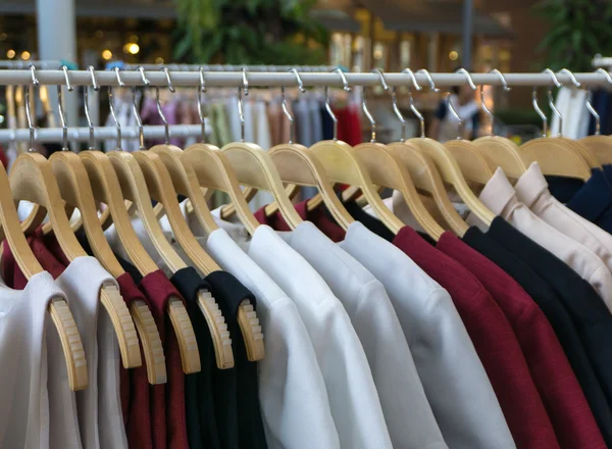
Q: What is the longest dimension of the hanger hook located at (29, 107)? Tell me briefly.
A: I make the hanger hook located at (29, 107) about 85 millimeters.
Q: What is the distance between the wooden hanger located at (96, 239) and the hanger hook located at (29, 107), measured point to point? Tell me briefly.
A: Around 201 millimeters.
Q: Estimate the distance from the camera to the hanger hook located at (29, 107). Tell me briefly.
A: Looks like 1126 millimeters.
